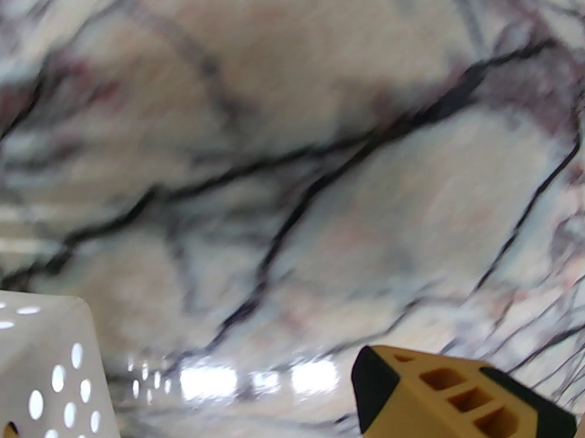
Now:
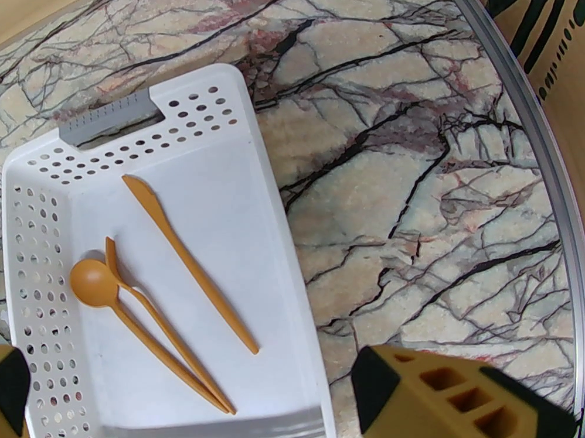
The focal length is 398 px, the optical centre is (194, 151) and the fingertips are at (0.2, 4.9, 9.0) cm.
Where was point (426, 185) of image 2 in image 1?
[545, 202]
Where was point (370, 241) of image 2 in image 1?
[448, 293]
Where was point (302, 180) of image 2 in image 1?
[348, 143]
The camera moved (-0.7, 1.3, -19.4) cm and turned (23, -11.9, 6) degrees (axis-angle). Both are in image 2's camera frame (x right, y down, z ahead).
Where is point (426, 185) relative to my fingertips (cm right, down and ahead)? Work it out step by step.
Same point in image 1: (545, 202)
Lens distortion: too large to triangulate
Estimated depth: about 25.7 cm
Right of the camera: about 17.5 cm
Down from the camera: about 2.6 cm
Offset = (right, down, depth) - fingertips = (17.5, 2.6, 25.7) - (0.2, 4.9, 9.0) = (17.3, -2.3, 16.7) cm
Between the fingers? no
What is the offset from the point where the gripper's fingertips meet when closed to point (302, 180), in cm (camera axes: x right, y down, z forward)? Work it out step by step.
Same point in image 1: (348, 143)
Lens distortion: small
With the camera's turn undone = (348, 143) rotated by (-23, 11.9, -6) degrees = (477, 295)
Shift in x = 477 - 302 = 175 px
Pixels from centre = 477 - 194 = 283 px
Depth = (focal length * move right - pixels from centre * move ahead) / shift = (398 * (-0.7) - 283 * (-19.4)) / 175 = (-278.6 - (-5490.2)) / 175 = 5211.6 / 175 = 29.8 cm
Right of the camera: about 8.4 cm
Down from the camera: about 2.2 cm
Offset = (right, down, depth) - fingertips = (8.4, 2.2, 29.8) - (0.2, 4.9, 9.0) = (8.2, -2.7, 20.8) cm
Between the fingers? no
